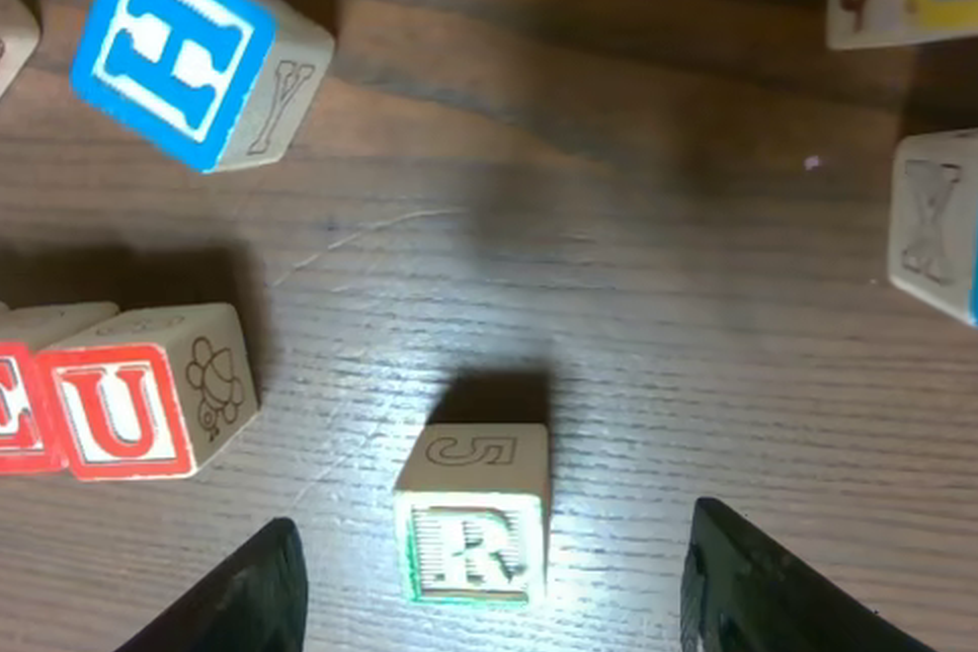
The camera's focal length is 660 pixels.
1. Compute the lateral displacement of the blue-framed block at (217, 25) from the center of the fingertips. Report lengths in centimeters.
Left 4.4 centimeters.
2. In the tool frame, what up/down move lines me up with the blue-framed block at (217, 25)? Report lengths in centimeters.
Up 7.2 centimeters.
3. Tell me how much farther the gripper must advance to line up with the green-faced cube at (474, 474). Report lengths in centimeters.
Approx. 3.9 centimeters.
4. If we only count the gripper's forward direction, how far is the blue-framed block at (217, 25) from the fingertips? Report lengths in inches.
Approx. 1.9 inches.
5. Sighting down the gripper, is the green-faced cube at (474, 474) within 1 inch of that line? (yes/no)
Yes.
